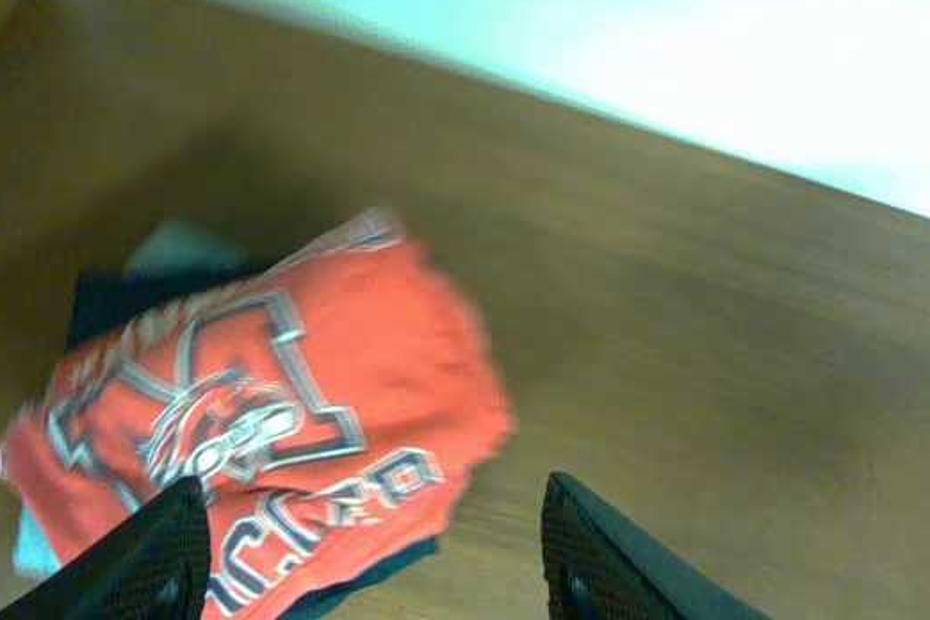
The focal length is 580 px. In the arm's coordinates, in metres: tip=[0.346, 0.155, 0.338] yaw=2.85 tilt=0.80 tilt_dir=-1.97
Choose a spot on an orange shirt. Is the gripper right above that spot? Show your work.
Orange shirt: at (296, 387)
Spot straight below the gripper: (328, 503)
Offset right in the picture ≈ -0.019 m
Offset up in the picture ≈ 0.058 m
Picture right, in the arm's axes = (cos(yaw), sin(yaw)) = (cos(2.85), sin(2.85)) = (-0.958, 0.287)
Picture up, in the arm's axes = (-sin(yaw), cos(yaw)) = (-0.287, -0.958)
Move = offset right × picture right + offset up × picture up = -0.019 × (-0.958, 0.287) + 0.058 × (-0.287, -0.958) = (0.002, -0.061) m
Target = tip + move = (0.346, 0.155) + (0.002, -0.061) = (0.348, 0.094) m
Distance to move = √(0.002² + (-0.061)²) = 0.061 m
Lined up (within 0.02 m)? 0.061 ≥ 0.02, so no
